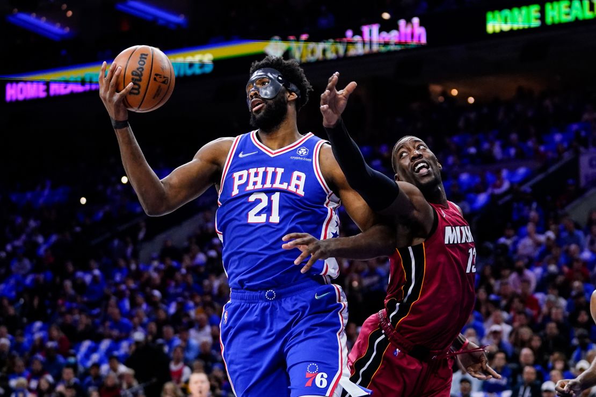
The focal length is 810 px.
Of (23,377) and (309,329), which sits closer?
(309,329)

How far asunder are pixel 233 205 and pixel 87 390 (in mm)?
8780

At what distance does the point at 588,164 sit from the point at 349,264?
5285 mm

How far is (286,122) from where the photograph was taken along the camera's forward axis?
419cm

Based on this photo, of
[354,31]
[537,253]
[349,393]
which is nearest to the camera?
[349,393]

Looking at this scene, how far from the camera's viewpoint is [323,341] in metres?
3.71

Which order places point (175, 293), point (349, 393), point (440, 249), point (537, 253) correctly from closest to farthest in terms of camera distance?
point (349, 393), point (440, 249), point (537, 253), point (175, 293)

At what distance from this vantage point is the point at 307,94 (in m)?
4.42

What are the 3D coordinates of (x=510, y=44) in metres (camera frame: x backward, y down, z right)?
(-18.98, -3.60, 4.97)

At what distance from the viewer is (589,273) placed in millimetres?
11023

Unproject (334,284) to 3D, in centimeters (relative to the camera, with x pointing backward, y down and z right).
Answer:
(-397, 42, 18)

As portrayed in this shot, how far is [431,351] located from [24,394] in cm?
908

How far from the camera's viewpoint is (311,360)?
3637mm

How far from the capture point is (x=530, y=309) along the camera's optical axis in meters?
10.6

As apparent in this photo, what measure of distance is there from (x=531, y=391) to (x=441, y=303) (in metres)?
4.88

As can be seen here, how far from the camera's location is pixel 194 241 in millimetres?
17453

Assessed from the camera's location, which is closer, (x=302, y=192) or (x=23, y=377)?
(x=302, y=192)

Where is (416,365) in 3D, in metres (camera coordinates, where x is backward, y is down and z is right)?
(-4.43, 0.91, 0.65)

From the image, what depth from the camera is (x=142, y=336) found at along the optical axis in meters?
13.2

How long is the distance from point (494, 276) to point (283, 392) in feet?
28.2

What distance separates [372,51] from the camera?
18.0m

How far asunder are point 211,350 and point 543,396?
5306 mm

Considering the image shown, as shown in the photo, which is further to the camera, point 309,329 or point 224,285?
point 224,285
